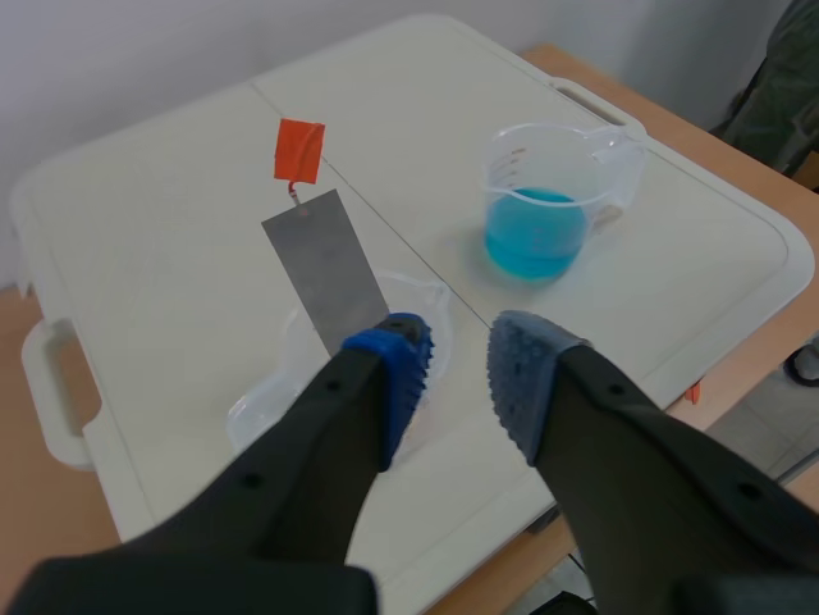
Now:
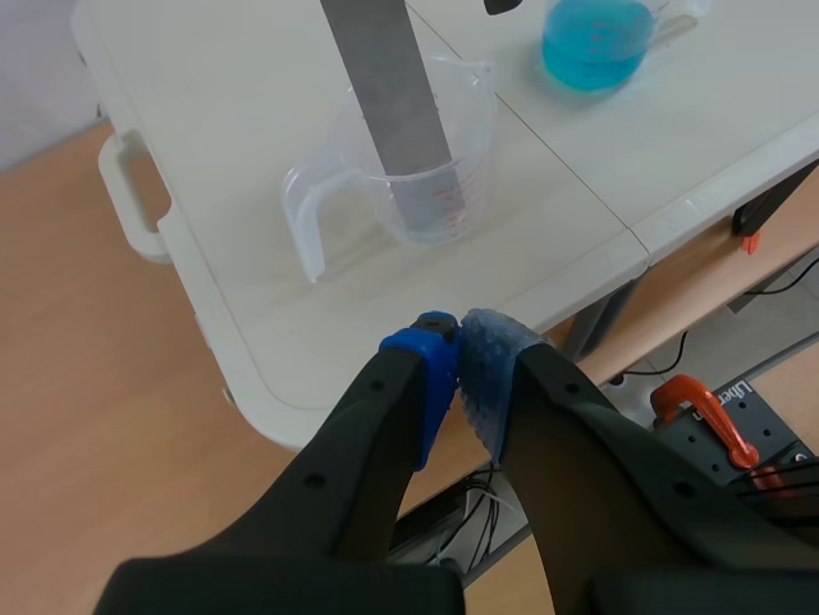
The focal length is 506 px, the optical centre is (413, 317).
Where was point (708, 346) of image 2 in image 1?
hidden
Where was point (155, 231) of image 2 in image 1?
[79, 435]
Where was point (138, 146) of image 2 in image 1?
[68, 335]
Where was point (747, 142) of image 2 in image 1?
[685, 330]
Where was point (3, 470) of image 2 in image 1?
out of view
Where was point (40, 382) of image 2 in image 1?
out of view
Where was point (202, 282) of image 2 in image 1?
[131, 501]
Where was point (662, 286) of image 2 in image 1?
hidden
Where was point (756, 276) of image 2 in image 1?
[703, 426]
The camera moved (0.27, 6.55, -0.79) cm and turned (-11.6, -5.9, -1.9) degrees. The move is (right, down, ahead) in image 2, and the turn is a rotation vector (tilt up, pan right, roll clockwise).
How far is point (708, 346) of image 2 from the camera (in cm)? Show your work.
In image 1: hidden, so can't triangulate
Estimated depth ≈ 112.0 cm
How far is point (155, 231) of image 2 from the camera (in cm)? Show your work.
In image 1: (79, 435)
Lens distortion: small
Corrected for the turn = (79, 435) rotated by (11.6, 5.9, 1.9) degrees = (154, 317)
Disparity in y = 317 - 231 = 86 px
Pixels from centre = 317 - 317 = 0 px
Depth = (focal length · move down - pixels from centre · move ahead) / disparity = (506 · 6.55 - 0 · (-0.79)) / 86 = (3314.3 - 0) / 86 = 3314.3 / 86 = 38.5 cm
